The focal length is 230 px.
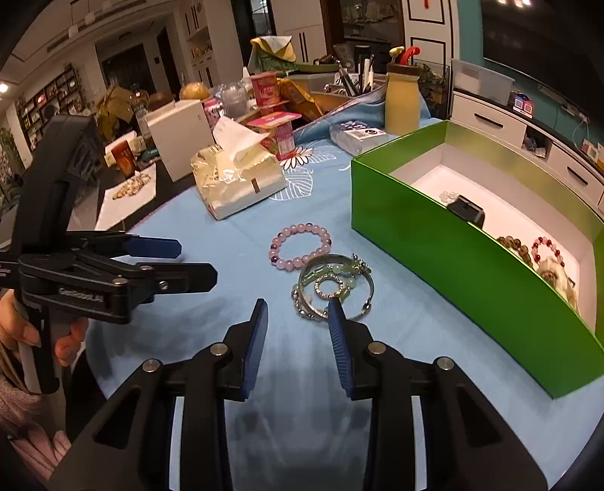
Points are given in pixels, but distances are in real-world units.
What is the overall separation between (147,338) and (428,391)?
0.210m

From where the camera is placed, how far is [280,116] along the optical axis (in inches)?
12.26

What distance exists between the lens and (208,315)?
17.5 cm

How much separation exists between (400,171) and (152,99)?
424mm

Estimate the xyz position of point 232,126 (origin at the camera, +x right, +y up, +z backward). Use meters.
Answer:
(-0.088, 0.160, -0.275)

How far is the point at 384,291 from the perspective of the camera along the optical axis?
0.558ft

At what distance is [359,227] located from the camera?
0.686ft

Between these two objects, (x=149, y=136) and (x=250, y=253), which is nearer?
(x=250, y=253)

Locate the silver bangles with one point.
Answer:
(332, 287)

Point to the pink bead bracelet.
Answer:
[300, 246]

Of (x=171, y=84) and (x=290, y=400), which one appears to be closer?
(x=290, y=400)

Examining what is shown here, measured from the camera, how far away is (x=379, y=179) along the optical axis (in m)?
0.155

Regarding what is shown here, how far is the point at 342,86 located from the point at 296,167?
0.891 feet

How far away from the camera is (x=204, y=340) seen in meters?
0.160

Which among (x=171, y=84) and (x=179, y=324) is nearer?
(x=179, y=324)

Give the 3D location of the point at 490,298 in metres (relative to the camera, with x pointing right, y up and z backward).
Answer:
(0.129, -0.036, -0.113)

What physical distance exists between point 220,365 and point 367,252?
0.524 feet

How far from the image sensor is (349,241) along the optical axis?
0.686 feet

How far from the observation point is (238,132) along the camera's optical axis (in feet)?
0.900
